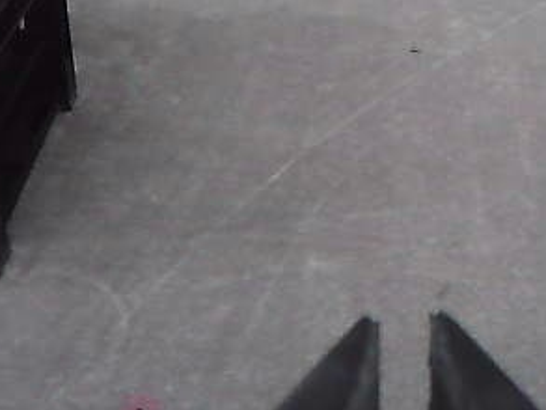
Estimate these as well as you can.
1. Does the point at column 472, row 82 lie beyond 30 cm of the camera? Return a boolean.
true
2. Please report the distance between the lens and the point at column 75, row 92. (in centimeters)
The point at column 75, row 92 sits about 39.1 cm away.
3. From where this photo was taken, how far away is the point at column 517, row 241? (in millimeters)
324 mm from the camera.
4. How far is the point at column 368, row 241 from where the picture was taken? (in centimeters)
32.2 cm or so.
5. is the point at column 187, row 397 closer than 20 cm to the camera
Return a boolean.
false
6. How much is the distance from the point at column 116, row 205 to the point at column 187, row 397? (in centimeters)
Somewhere around 9.8 cm.
